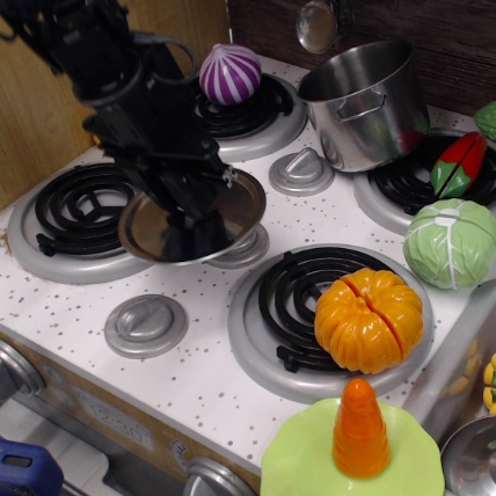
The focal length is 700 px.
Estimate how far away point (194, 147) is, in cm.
38.8
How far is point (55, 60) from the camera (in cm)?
35.8
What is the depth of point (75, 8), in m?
0.348
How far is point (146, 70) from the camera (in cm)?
37.6
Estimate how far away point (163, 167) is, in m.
0.423
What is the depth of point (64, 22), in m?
0.344
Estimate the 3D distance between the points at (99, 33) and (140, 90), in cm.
4.1
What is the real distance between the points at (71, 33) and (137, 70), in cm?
3.8
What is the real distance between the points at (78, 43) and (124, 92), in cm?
3.2
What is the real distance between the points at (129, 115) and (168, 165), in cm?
4.8
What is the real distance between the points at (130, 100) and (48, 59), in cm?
4.4
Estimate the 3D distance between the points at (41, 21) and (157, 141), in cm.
8.3
